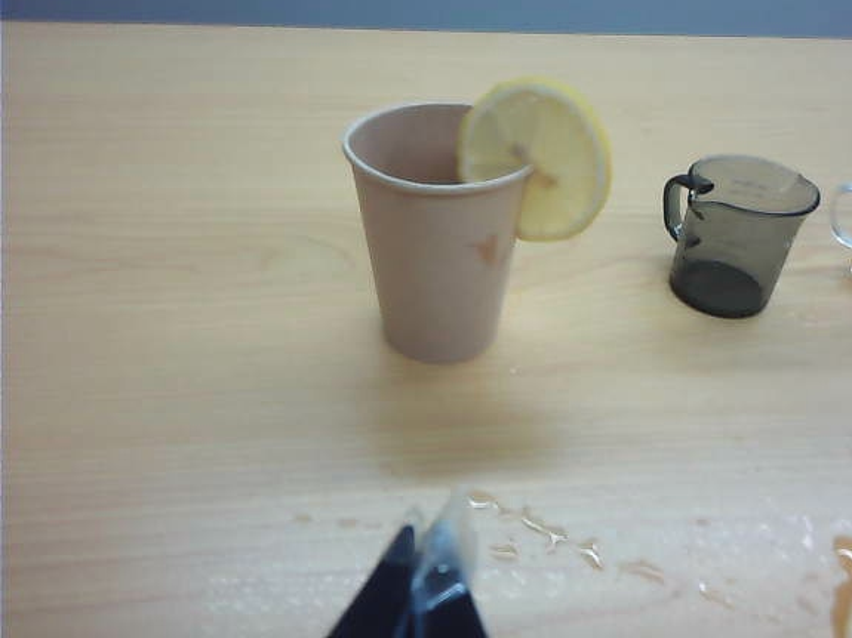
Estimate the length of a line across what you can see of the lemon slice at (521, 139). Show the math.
Real span ≈ 6.0 cm
Endpoints: (480, 99), (598, 213)
Span in pixels = sqrt((598 - 480)^2 + (213 - 99)^2) = 164 px
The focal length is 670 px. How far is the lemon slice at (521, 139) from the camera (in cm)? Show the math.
Distance = focal length * real span / span in pixels = 670 * 6.0 / 164 = 24.5 cm
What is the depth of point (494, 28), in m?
0.68
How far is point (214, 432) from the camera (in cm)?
25.7
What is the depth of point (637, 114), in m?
0.53
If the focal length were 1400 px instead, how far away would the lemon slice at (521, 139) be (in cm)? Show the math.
Distance = focal length * real span / span in pixels = 1400 * 6.0 / 164 = 51.2 cm
